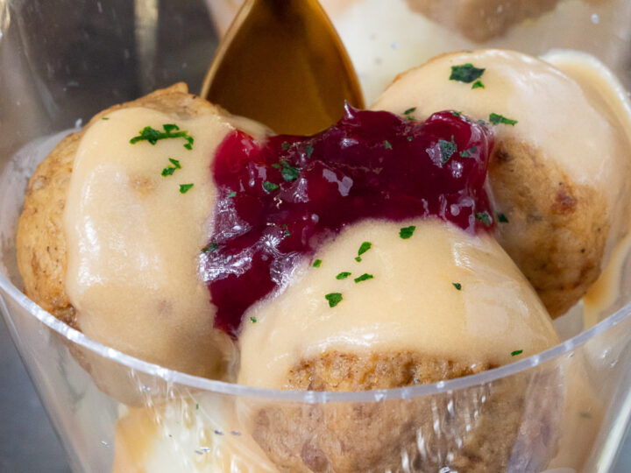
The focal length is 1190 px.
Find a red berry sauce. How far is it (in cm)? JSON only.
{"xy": [333, 194], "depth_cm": 13.4}
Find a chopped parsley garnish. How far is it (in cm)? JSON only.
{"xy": [163, 135], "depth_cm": 14.1}
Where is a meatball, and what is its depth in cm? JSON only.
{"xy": [393, 349], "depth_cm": 11.9}
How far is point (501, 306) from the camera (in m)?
0.125
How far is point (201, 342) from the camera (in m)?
0.136
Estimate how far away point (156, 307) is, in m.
0.133
